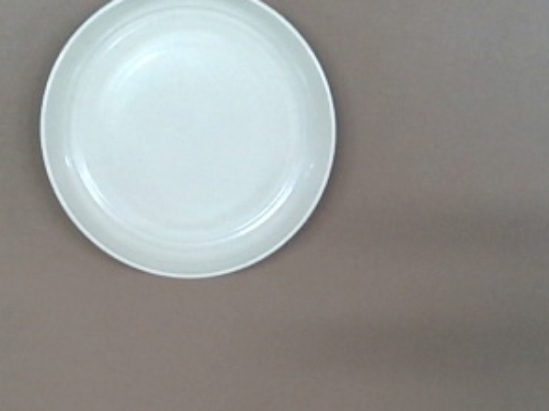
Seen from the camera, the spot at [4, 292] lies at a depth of 0.53 meters.
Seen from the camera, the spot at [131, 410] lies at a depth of 0.55 meters.
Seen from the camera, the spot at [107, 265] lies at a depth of 0.53 meters.
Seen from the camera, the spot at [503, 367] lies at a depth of 0.57 meters.
